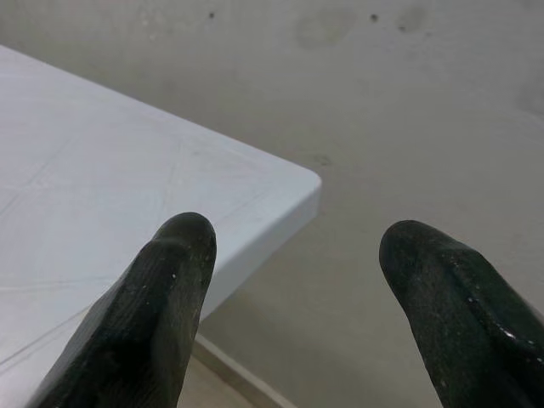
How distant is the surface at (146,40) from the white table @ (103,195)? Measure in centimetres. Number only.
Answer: 41.5
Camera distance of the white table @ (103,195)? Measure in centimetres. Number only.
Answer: 30.7
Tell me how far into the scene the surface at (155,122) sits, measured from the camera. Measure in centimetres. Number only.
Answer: 45.6
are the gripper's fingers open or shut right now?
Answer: The gripper is open, with a wide gap between its two fingers.
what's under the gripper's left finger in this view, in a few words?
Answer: the white tabletop
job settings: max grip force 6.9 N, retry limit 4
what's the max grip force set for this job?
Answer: The max grip force is set to 6.9 N.
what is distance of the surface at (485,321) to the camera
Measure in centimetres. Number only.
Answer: 6.0
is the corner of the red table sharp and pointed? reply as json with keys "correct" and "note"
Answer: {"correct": false, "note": "the table is white, and its corner is slightly rounded"}
